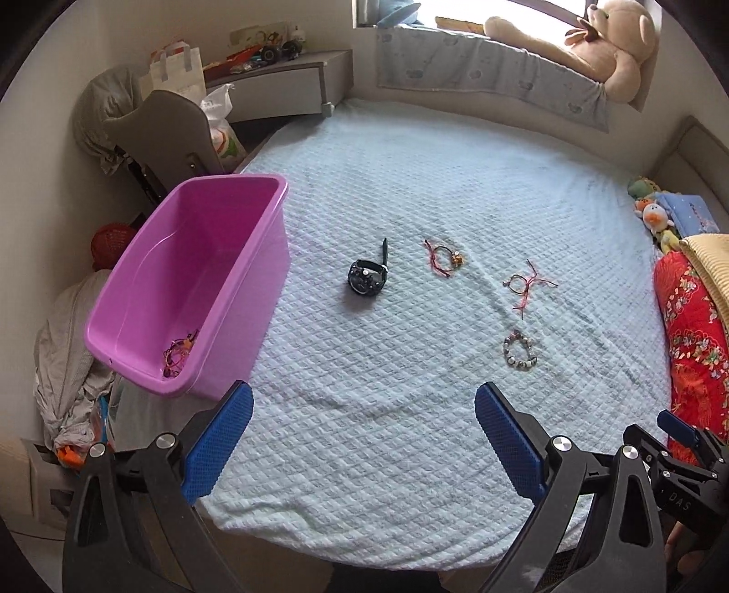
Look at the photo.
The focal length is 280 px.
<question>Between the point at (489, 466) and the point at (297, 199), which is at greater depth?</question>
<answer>That's the point at (297, 199).</answer>
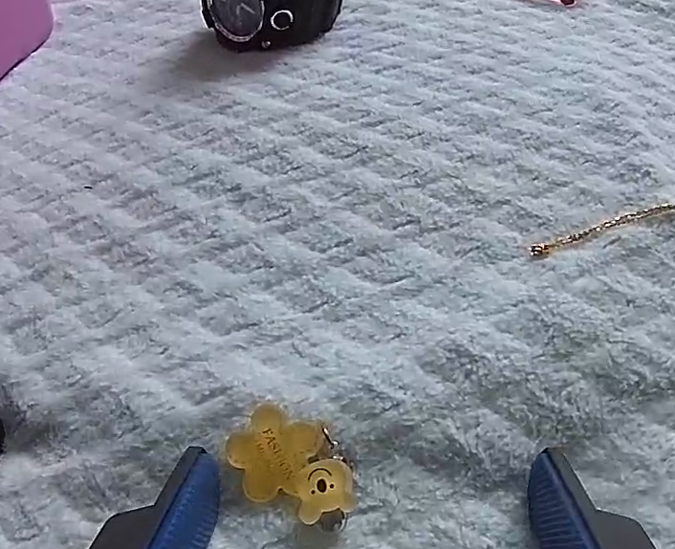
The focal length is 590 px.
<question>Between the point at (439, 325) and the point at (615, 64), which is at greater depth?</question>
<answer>That's the point at (615, 64).</answer>
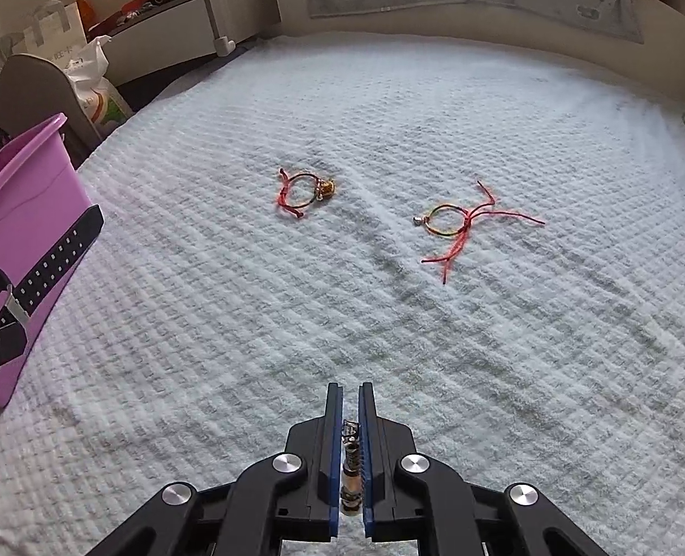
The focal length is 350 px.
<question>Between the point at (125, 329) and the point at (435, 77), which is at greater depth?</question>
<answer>That's the point at (435, 77).</answer>
